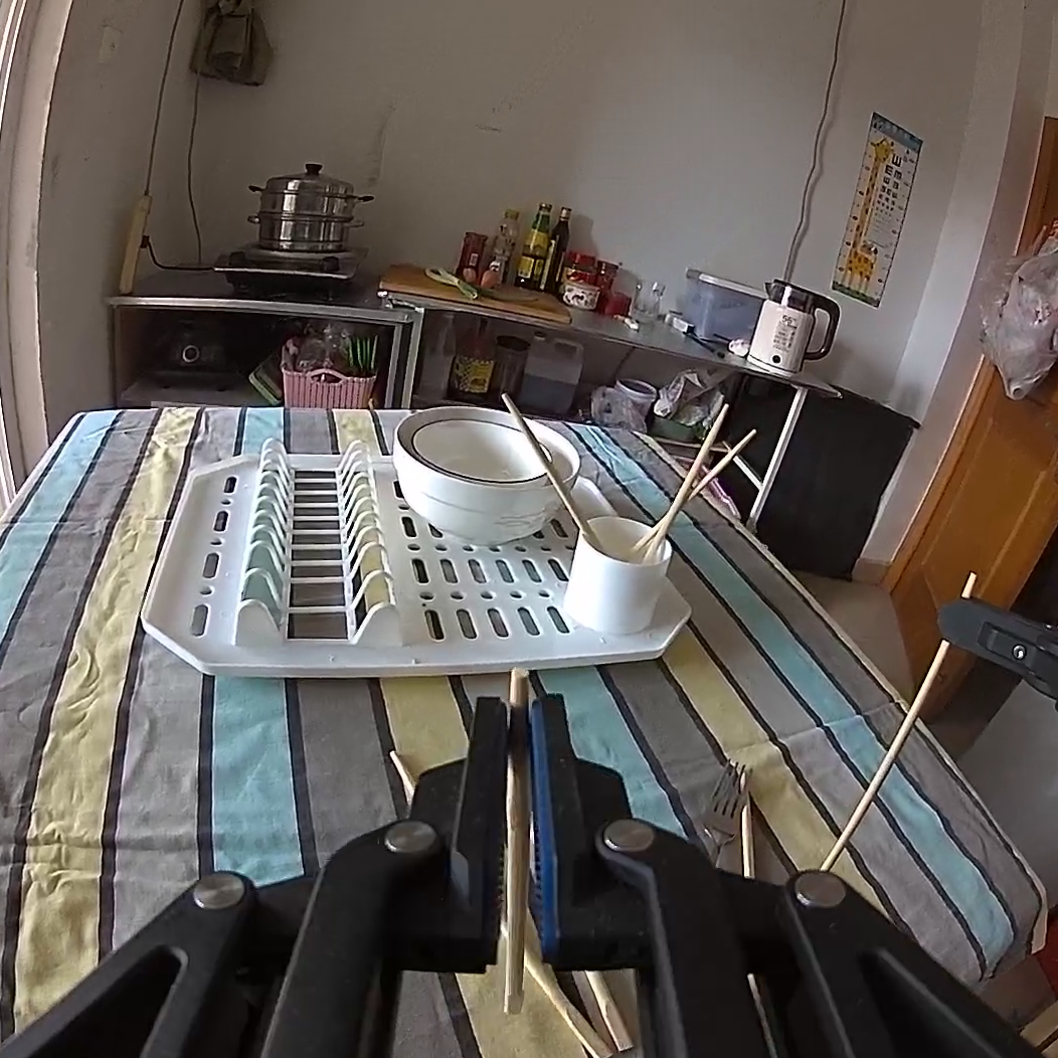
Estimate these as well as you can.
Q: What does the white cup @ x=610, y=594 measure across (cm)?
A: About 6.5 cm
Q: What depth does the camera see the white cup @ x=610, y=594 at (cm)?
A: About 42.3 cm
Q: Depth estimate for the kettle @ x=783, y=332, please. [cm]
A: About 138.4 cm
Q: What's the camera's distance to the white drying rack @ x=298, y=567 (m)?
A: About 0.441 m
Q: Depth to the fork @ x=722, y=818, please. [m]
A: About 0.328 m
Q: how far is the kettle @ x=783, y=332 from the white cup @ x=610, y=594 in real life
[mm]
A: About 1281 mm
